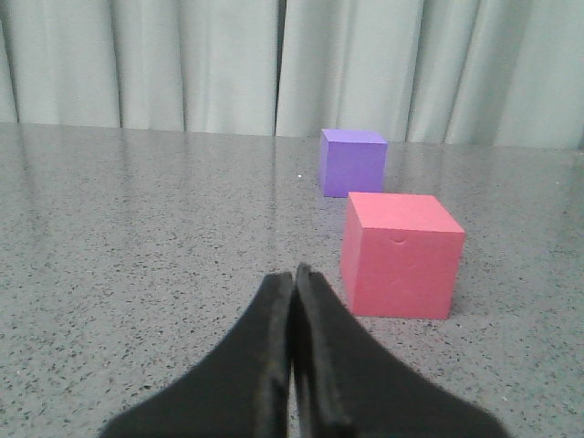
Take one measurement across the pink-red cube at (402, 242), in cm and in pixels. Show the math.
Physical span ≈ 8.0 cm
Edges: (398, 317), (405, 195)
Span in the image = √((405 - 398)² + (317 - 195)²) = 122 px
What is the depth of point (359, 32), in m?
0.665
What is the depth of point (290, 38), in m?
0.663
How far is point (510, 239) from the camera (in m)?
0.393
